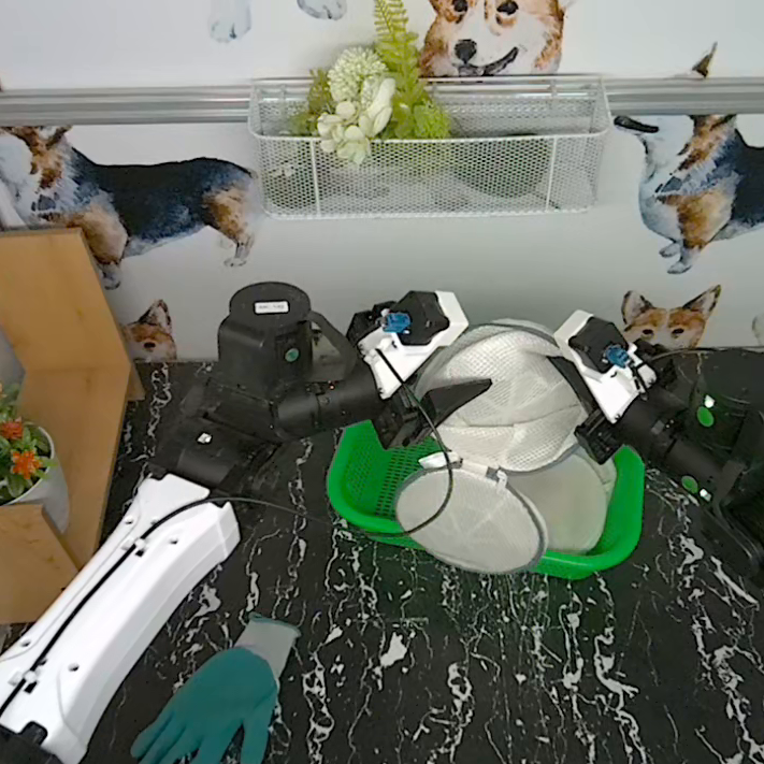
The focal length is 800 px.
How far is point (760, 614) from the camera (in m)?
0.968
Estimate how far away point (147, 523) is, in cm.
50.9
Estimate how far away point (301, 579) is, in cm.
99.8
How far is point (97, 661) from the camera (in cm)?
45.2
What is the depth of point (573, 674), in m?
0.917
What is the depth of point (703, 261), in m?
1.162
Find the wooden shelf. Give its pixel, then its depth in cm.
(53, 307), 105.0 cm
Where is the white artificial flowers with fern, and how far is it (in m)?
(364, 97), 0.807 m
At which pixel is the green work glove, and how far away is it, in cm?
(225, 691), 91.1 cm
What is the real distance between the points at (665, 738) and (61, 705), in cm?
66.7
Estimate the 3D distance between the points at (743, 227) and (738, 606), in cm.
52.1
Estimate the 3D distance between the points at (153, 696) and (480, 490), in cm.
45.6
